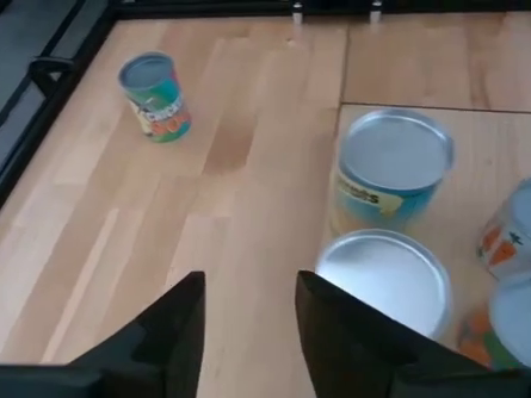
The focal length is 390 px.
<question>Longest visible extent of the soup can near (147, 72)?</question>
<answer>Roughly 10.4 cm</answer>
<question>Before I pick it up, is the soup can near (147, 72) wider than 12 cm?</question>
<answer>No</answer>
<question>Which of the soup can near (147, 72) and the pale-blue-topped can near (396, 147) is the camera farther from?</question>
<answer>The soup can</answer>
